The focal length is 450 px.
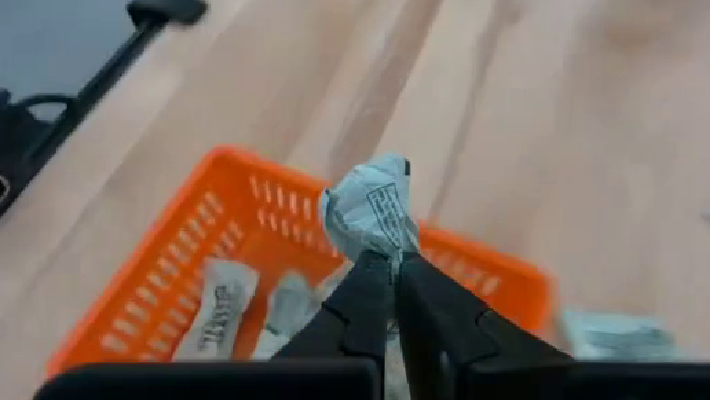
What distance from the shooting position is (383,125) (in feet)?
0.904

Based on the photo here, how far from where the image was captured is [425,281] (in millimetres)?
87

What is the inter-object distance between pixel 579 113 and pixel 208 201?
0.742ft

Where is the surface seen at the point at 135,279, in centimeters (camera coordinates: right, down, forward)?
(-8.7, 3.2, 17.5)

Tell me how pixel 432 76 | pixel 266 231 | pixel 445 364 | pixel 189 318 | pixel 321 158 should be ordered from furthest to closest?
pixel 432 76 → pixel 321 158 → pixel 266 231 → pixel 189 318 → pixel 445 364

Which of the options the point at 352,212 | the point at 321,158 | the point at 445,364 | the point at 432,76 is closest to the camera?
the point at 445,364

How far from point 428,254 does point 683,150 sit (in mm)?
187

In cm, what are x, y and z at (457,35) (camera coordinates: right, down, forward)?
(7.2, -11.7, 31.4)

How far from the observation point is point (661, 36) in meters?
0.309

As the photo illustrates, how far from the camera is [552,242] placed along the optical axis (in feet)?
0.772

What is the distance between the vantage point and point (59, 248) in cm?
23.8

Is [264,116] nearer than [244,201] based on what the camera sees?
No

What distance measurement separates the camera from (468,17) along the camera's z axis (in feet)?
1.059

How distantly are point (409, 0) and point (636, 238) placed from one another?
22.3cm

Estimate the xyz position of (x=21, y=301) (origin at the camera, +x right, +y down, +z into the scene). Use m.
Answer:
(-0.172, 0.052, 0.224)

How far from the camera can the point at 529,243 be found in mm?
235

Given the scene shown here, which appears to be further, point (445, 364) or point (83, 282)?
point (83, 282)

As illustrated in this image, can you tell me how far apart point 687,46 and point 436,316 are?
337 millimetres

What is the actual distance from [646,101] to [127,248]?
32.1 cm

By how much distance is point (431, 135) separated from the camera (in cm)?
27.1

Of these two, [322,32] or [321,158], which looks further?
[322,32]

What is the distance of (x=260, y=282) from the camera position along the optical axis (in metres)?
0.223

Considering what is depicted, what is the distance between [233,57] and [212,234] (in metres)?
0.154
